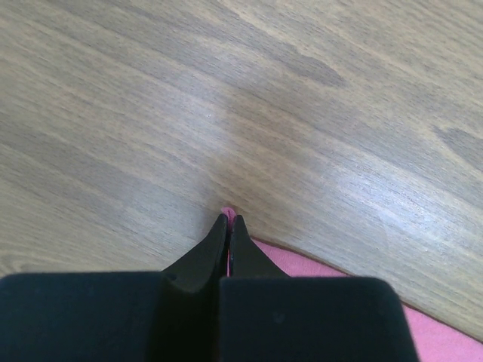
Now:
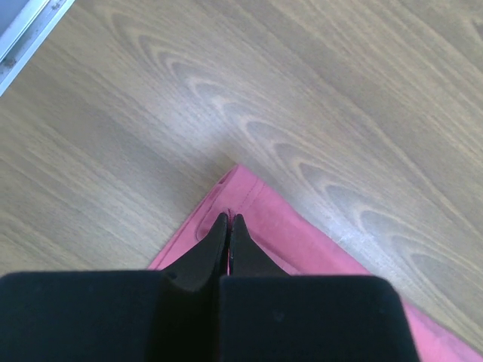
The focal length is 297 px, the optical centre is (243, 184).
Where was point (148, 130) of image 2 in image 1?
hidden
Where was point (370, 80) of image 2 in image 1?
[284, 241]
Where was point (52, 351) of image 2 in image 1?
on the gripper
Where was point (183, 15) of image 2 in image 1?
[13, 208]
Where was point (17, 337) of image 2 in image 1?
on the gripper
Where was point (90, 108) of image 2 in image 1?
out of view
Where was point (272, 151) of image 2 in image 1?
hidden
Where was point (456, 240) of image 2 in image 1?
out of view
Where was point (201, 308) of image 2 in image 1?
on the gripper
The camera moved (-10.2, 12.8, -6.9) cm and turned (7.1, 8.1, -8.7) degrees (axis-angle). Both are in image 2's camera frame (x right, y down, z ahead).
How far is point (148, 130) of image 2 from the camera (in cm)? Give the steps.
Same point in image 1: hidden, so can't triangulate
Estimated depth ~ 21.0 cm
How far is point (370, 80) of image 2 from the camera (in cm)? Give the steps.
Same point in image 1: (284, 241)
Lens distortion: small
Corrected for the turn = (284, 241) rotated by (-7.1, -8.1, 8.7) degrees = (230, 282)
Disparity in y = 282 - 80 = 202 px
Pixels from centre = 282 - 184 = 98 px
Depth = (focal length * move down - pixels from centre * move ahead) / disparity = (297 * 12.8 - 98 * (-6.9)) / 202 = (3801.6 - (-676.2)) / 202 = 4477.8 / 202 = 22.2 cm
